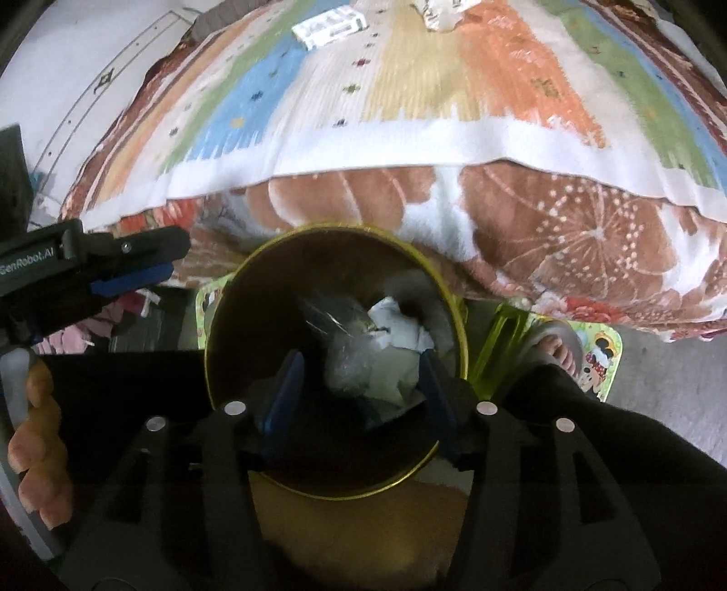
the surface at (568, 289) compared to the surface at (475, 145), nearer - the surface at (475, 145)
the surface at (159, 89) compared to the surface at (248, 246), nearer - the surface at (248, 246)
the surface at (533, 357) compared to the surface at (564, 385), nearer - the surface at (564, 385)
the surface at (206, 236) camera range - 0.31 metres
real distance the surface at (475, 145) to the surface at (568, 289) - 0.16 metres
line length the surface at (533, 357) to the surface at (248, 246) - 0.41 metres
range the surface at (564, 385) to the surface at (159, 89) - 1.20 metres
